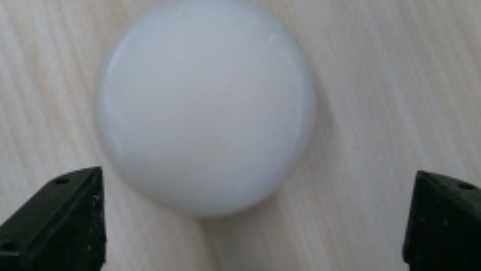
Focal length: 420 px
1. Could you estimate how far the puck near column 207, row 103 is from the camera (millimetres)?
117 millimetres
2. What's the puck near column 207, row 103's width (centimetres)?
6.0 centimetres
